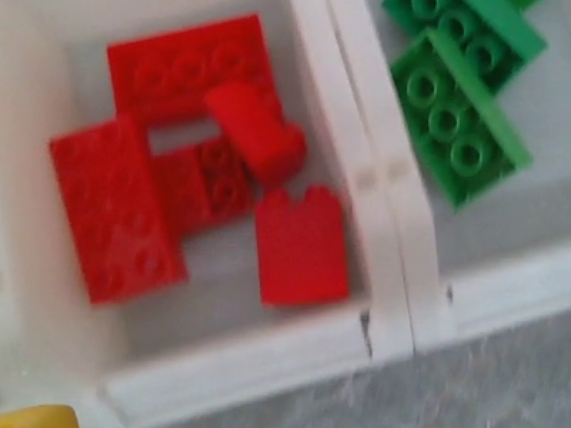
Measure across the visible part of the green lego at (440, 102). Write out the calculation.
Physical size ≈ 6.1 cm
Edge pixels: (407, 51), (493, 182)
Size in pixels = √((493 − 407)² + (182 − 51)²) = 157 px
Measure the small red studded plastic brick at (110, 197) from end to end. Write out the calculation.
Physical size ≈ 6.2 cm
Edge pixels: (89, 128), (141, 293)
Size in pixels = √((141 − 89)² + (293 − 128)²) = 173 px
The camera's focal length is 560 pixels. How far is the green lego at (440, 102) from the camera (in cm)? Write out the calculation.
Depth = focal length × physical size ÷ size in pixels = 560 × 6.1 ÷ 157 = 21.8 cm
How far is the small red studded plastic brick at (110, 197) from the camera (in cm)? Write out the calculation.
Depth = focal length × physical size ÷ size in pixels = 560 × 6.2 ÷ 173 = 20.1 cm
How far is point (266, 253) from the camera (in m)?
0.205
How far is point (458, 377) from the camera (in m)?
0.230
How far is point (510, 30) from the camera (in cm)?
21.3
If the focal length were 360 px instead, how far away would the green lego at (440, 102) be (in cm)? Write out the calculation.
Depth = focal length × physical size ÷ size in pixels = 360 × 6.1 ÷ 157 = 14.0 cm
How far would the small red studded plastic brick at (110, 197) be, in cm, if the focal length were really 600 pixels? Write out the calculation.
Depth = focal length × physical size ÷ size in pixels = 600 × 6.2 ÷ 173 = 21.5 cm
